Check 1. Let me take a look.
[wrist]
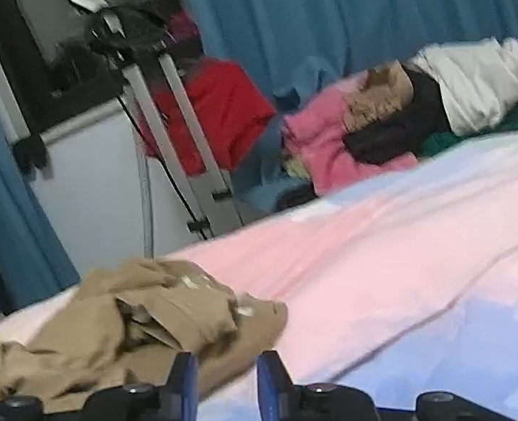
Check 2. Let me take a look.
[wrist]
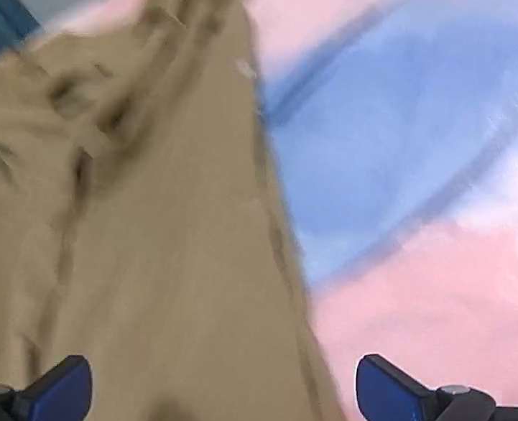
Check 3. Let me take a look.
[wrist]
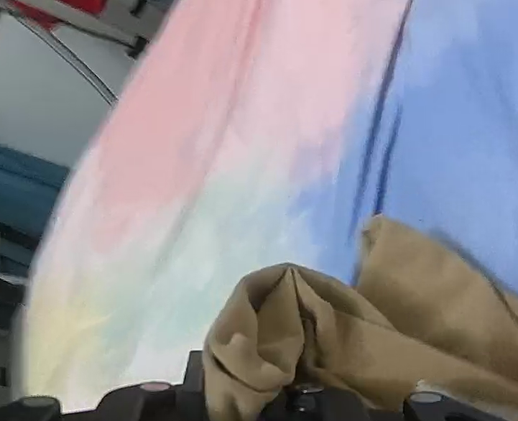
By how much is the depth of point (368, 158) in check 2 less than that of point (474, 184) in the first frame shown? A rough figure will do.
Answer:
0.3 m
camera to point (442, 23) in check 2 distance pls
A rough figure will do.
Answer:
0.3 m
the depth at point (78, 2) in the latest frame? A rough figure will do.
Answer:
1.2 m
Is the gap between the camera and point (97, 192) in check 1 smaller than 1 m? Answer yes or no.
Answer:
No
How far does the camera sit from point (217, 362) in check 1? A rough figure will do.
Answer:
0.4 m
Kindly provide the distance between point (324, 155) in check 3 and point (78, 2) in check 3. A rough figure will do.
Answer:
1.1 m
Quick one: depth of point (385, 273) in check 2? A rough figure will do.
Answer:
0.2 m
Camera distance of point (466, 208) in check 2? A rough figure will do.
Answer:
0.2 m
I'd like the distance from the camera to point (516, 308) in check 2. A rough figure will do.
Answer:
0.2 m
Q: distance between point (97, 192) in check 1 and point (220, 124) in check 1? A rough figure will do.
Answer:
0.6 m
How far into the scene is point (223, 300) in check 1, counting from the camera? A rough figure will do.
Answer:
0.4 m
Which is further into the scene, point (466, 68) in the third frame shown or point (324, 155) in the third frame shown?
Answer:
Point (324, 155) in the third frame shown
